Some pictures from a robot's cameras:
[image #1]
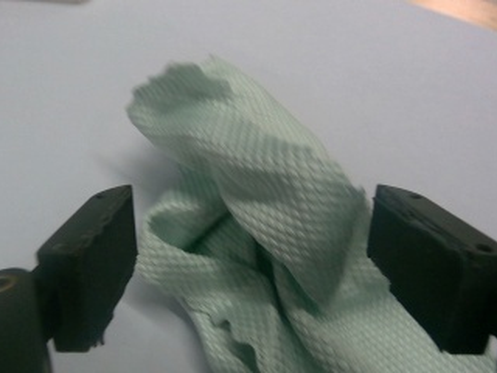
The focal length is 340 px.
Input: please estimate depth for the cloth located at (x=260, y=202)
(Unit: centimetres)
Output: 11.1 cm
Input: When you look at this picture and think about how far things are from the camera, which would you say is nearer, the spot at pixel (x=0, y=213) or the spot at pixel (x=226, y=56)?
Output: the spot at pixel (x=0, y=213)
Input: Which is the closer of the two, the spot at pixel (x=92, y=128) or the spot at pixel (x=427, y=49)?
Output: the spot at pixel (x=92, y=128)
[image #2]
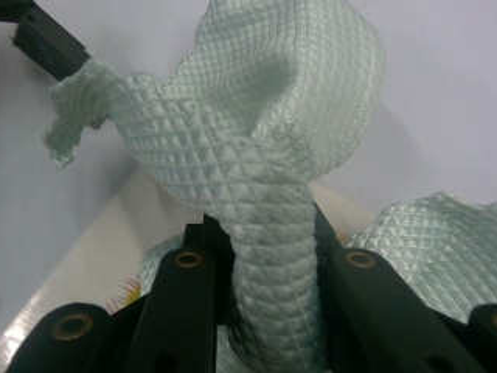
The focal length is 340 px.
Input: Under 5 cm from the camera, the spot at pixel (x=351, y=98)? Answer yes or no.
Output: no
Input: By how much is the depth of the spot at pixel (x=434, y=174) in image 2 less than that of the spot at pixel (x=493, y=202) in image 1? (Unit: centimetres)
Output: 6.0 cm
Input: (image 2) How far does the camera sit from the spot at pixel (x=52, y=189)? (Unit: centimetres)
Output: 13.4 cm
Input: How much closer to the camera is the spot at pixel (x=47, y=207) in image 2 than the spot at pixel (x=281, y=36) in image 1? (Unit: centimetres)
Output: 12.7 cm
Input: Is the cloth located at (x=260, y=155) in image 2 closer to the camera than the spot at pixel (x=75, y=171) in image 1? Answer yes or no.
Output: yes
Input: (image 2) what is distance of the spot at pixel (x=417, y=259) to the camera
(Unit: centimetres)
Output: 9.9 cm
